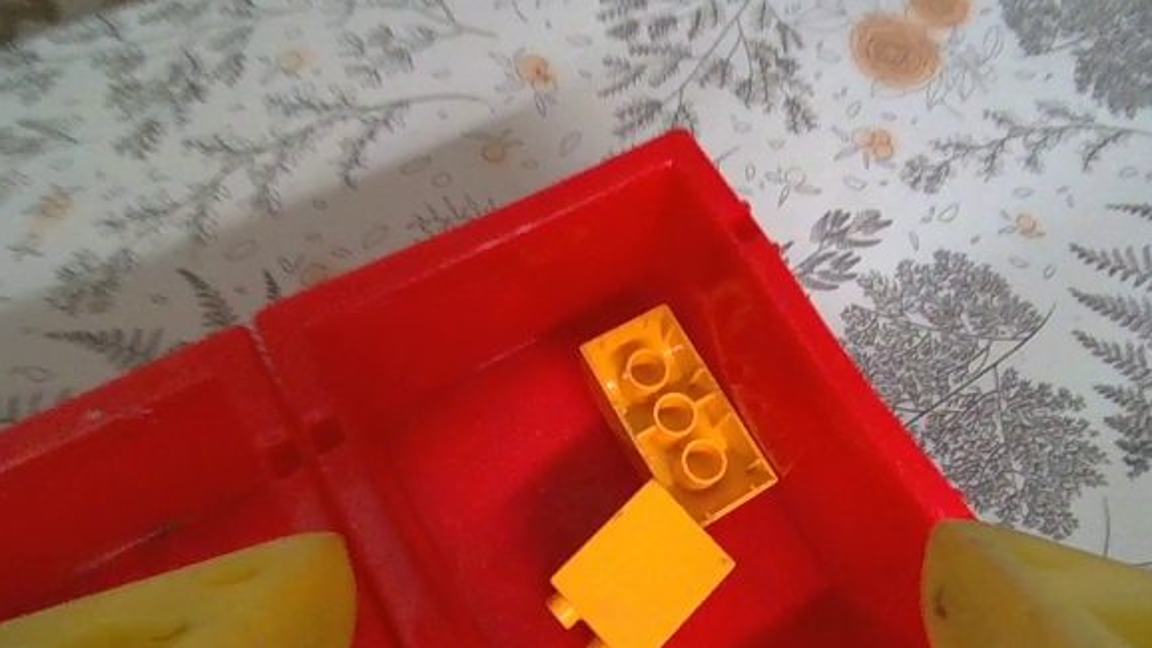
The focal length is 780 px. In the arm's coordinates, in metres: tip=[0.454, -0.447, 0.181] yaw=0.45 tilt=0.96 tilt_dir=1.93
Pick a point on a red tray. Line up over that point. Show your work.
Red tray: at (431, 429)
Spot straight below the gripper: (574, 646)
Offset right in the picture ~ -0.046 m
Offset up in the picture ~ 0.062 m
Picture right, in the arm's axes = (cos(yaw), sin(yaw)) = (cos(0.45), sin(0.45)) = (0.900, 0.435)
Picture up, in the arm's axes = (-sin(yaw), cos(yaw)) = (-0.435, 0.900)
Move = offset right * picture right + offset up * picture up = -0.046 * (0.900, 0.435) + 0.062 * (-0.435, 0.900) = (-0.068, 0.036) m
Target = tip + move = (0.454, -0.447) + (-0.068, 0.036) = (0.386, -0.411) m
Distance to move = sqrt((-0.068)**2 + 0.036**2) = 0.077 m
Lined up already (within 0.02 m)? 0.077 >= 0.02, so no
